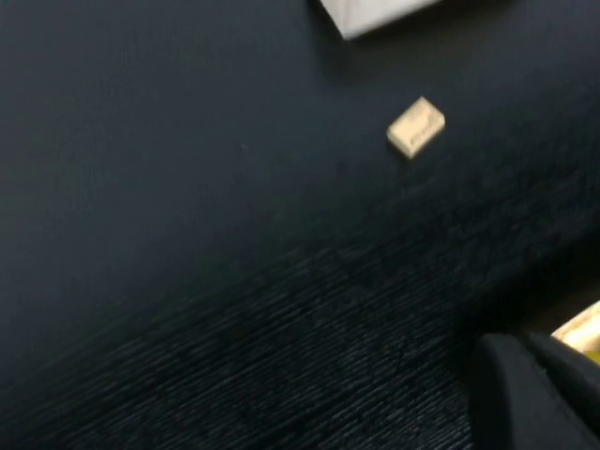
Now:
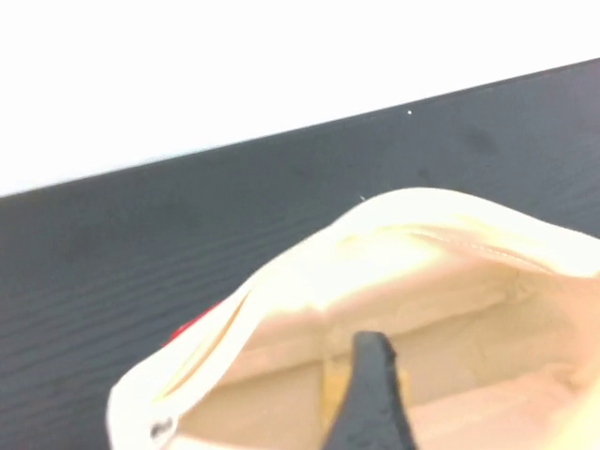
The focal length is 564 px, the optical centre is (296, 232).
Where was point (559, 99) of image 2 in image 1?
out of view
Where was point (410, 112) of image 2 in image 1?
out of view
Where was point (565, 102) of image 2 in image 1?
out of view
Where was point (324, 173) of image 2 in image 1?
out of view
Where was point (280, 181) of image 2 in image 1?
out of view
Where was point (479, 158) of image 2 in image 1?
out of view
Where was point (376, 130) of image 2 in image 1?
out of view
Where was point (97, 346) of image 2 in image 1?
out of view
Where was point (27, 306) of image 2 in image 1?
out of view
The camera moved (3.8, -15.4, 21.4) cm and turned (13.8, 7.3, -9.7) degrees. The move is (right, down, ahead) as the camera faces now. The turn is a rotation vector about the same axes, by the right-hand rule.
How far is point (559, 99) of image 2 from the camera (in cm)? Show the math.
In image 1: out of view, so can't triangulate
Depth by eye ≈ 39.8 cm
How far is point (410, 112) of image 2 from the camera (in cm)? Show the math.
In image 1: out of view, so can't triangulate
Depth by eye ≈ 37.1 cm
